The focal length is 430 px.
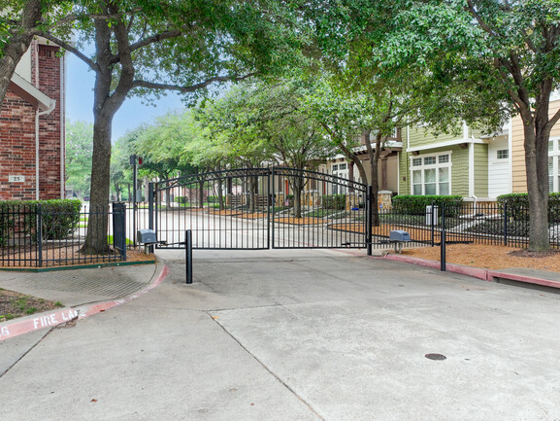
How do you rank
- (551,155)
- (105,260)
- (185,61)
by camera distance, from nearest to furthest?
(105,260) < (185,61) < (551,155)

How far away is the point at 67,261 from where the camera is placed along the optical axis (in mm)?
9781

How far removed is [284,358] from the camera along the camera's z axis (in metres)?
4.57

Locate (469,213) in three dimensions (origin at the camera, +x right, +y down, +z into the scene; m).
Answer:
(8.15, 0.13, 18.73)

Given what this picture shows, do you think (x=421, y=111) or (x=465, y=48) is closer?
(x=465, y=48)

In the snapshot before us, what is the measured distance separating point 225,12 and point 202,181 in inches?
175

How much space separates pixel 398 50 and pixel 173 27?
224 inches

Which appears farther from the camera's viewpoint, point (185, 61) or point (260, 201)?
point (260, 201)

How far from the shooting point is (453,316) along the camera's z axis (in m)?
6.34

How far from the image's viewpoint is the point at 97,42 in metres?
11.2

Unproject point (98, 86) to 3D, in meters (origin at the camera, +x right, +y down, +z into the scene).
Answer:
(-4.62, -3.17, 11.05)

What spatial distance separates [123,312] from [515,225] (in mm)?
12571

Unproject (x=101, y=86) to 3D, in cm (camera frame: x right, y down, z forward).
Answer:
(-455, -316, 1104)

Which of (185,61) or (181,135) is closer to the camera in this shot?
(185,61)

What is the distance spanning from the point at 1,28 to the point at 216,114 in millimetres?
13394

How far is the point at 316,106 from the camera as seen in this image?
51.8 ft

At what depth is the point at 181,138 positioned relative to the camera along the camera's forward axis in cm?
3588

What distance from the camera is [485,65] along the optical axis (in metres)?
11.3

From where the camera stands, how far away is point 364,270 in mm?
10601

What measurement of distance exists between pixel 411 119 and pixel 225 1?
1150 cm

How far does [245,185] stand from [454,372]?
40.9 metres

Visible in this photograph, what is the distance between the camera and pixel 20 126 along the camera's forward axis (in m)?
13.6

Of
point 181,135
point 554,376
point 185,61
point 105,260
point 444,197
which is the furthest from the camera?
point 181,135
